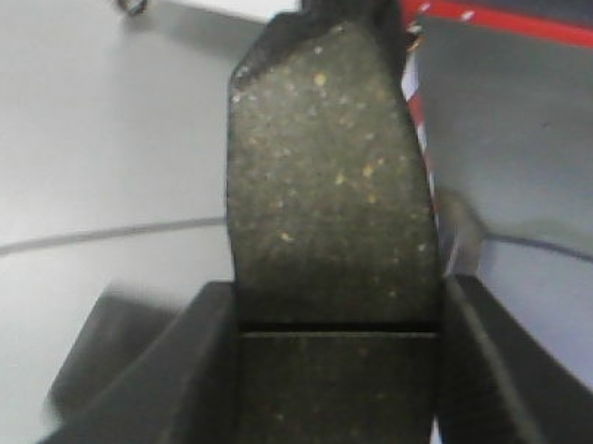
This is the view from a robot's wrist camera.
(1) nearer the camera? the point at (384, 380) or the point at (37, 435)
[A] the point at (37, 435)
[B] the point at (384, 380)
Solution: B
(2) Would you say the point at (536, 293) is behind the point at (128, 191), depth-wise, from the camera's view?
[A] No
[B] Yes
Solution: A
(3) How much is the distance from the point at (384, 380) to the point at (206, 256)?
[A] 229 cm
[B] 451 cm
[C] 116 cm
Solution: C
